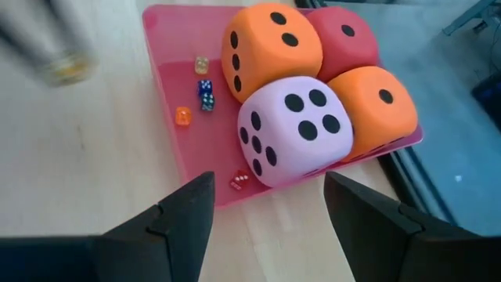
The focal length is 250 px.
the tiny red die at (239, 181) lateral displacement from the gripper axis:
20 mm to the left
forward gap from the fingertips along the tool axis to the tiny red die at (239, 181):
126 mm
the pale pink die at (294, 124) offset from gripper (L/R):
26 mm to the right
